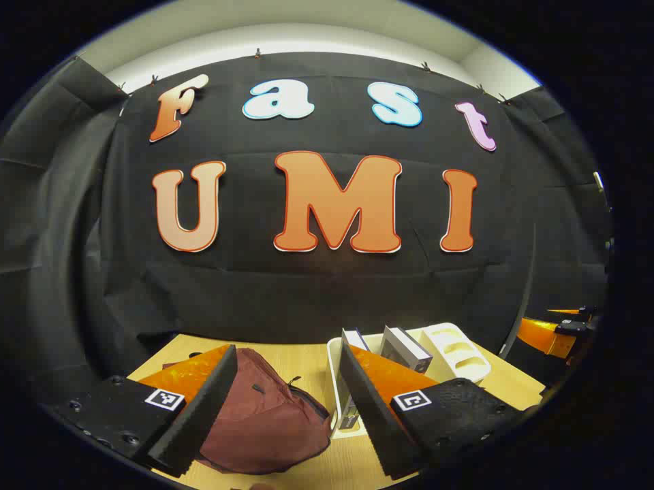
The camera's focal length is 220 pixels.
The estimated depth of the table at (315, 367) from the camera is 0.591 meters.
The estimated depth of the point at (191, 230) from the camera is 0.585 meters.
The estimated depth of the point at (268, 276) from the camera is 0.634 meters.
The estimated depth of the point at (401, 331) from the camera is 0.410 meters.
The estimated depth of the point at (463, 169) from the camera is 0.650 meters.
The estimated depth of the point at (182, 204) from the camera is 0.577 meters.
